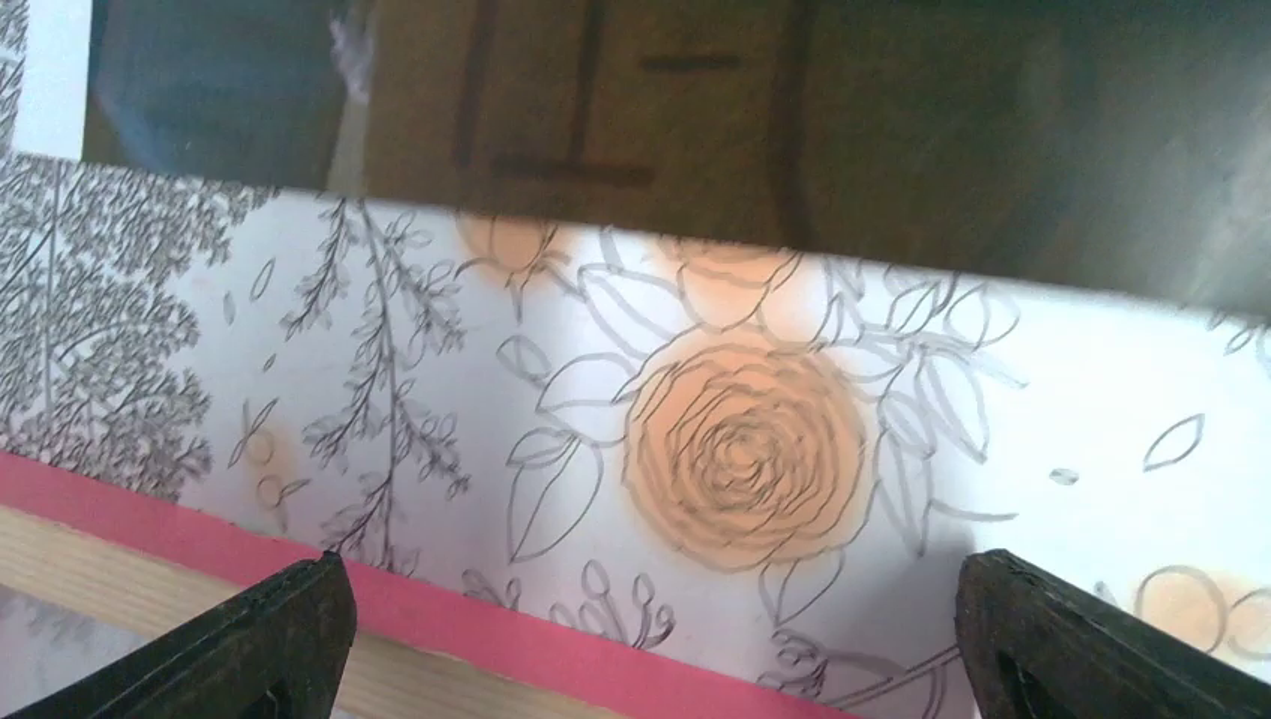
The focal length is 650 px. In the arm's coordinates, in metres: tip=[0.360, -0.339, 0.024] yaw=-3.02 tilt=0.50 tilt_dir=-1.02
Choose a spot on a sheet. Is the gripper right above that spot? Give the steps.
Sheet: pixel (690, 442)
Where the gripper would land: (668, 565)
Offset right in the picture ≈ 0.004 m
Offset up in the picture ≈ 0.021 m
Picture right, in the arm's axes = (cos(yaw), sin(yaw)) = (cos(-3.02), sin(-3.02)) = (-0.993, -0.121)
Picture up, in the arm's axes = (-sin(yaw), cos(yaw)) = (0.121, -0.993)
Move = offset right × picture right + offset up × picture up = 0.004 × (-0.993, -0.121) + 0.021 × (0.121, -0.993) = (-0.001, -0.021) m
New position = tip + move = (0.360, -0.339) + (-0.001, -0.021) = (0.359, -0.360) m
Length of the move = √((-0.001)² + (-0.021)²) = 0.021 m
Lined up (within 0.02 m)? 0.021 ≥ 0.02, so no
